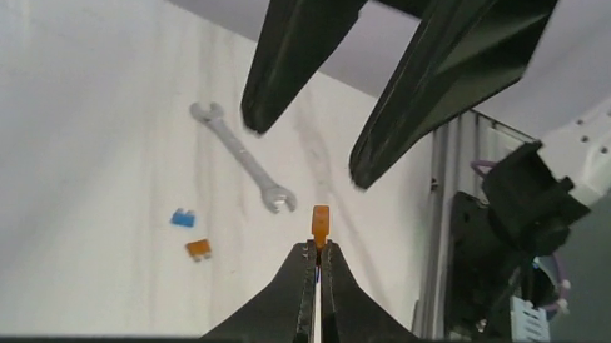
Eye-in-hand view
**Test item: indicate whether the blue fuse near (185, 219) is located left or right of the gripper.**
left

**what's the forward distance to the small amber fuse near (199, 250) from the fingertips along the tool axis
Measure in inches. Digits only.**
5.9

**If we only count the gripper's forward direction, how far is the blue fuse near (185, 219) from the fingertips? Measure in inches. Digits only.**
7.1

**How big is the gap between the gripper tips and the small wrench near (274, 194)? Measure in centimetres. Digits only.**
35.0

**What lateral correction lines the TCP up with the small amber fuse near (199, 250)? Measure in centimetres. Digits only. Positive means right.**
-9.7

